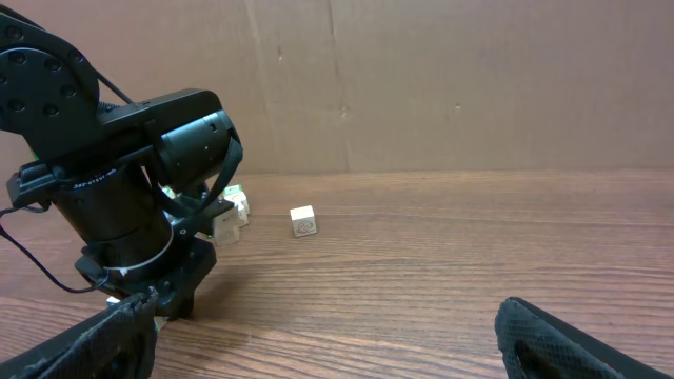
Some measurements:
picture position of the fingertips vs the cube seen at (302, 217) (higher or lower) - Lower.
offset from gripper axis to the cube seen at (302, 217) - Left 4.4 cm / down 15.6 cm.
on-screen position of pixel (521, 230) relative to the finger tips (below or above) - Above.
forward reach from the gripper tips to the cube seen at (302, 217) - 33.0 cm.
